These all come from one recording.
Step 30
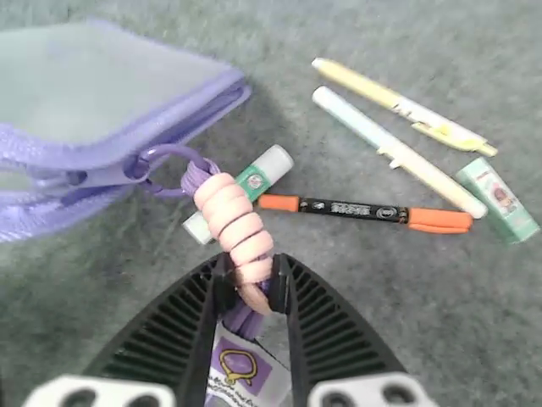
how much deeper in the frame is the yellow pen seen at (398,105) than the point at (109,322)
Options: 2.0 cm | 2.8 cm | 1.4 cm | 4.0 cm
4.0 cm

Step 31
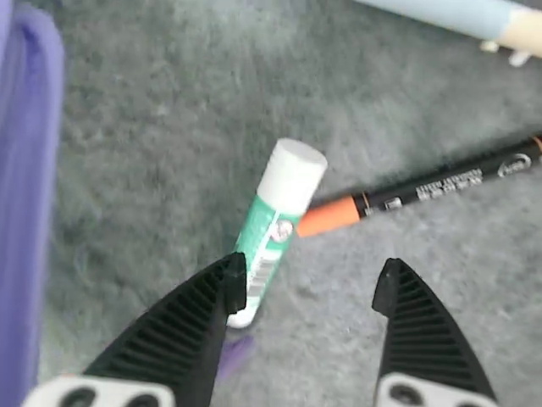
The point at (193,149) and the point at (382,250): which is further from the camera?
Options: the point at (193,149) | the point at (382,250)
the point at (382,250)

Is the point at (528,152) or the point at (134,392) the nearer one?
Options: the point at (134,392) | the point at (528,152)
the point at (134,392)

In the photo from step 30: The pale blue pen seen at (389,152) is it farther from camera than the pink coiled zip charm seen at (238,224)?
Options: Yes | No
Yes

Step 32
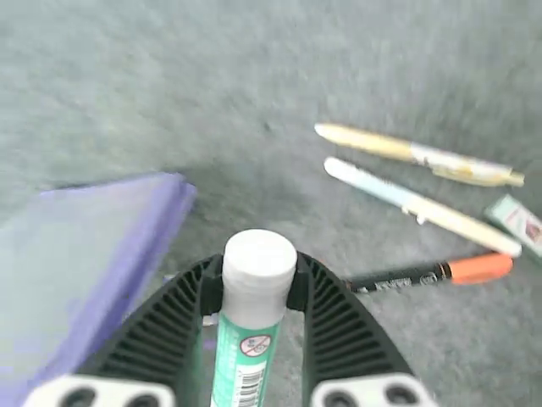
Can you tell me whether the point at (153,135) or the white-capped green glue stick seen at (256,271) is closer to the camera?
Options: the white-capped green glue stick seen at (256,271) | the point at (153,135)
the white-capped green glue stick seen at (256,271)

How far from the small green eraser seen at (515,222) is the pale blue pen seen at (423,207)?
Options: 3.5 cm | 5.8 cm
5.8 cm

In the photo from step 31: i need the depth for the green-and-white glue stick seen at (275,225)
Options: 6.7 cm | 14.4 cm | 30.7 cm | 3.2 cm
14.4 cm

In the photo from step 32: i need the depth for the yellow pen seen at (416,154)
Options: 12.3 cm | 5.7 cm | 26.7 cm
26.7 cm

